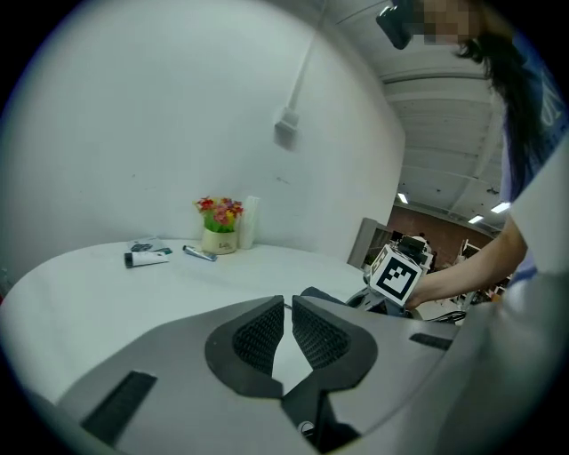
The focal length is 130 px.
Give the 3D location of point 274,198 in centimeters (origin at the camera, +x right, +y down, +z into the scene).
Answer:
(-5.6, -14.4, 61.4)

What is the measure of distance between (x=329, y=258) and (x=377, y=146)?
3.755ft

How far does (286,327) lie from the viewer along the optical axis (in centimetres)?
23.1

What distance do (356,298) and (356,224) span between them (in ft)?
3.324

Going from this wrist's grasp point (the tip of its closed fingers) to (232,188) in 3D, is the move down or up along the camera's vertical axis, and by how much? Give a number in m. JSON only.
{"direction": "up", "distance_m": 0.215}

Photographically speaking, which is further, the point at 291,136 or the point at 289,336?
the point at 291,136

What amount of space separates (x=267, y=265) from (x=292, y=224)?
0.320 metres

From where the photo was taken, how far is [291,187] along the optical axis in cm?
64.3

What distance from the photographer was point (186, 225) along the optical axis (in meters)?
0.442

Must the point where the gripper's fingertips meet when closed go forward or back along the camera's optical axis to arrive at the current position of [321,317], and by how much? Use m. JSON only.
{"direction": "back", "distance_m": 0.038}

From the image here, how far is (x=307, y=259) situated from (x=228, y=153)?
552mm

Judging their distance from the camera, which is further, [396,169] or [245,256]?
[396,169]

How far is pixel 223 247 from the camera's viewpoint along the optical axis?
1.424 feet

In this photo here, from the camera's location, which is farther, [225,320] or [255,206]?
[255,206]

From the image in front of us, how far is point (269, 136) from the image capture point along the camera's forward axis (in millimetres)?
505

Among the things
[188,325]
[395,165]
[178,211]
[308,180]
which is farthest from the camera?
[395,165]

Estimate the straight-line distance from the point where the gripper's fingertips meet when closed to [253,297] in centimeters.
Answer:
23.5

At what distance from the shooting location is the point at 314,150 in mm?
645

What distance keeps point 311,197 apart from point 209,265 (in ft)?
1.972

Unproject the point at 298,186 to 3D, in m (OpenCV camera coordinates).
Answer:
(0.061, -0.221, 0.664)

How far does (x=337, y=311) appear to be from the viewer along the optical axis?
7.9 cm

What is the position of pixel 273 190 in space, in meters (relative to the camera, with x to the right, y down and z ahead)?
(-0.059, -0.178, 0.599)

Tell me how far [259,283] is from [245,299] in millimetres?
74

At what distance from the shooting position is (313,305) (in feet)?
0.294

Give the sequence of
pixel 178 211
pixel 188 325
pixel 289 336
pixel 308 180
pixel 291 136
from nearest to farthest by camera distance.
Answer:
1. pixel 188 325
2. pixel 289 336
3. pixel 178 211
4. pixel 291 136
5. pixel 308 180

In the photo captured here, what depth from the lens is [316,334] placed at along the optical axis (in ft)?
0.239

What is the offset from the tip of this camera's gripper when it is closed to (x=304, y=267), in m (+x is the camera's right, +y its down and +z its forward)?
(0.064, 0.097, 0.412)
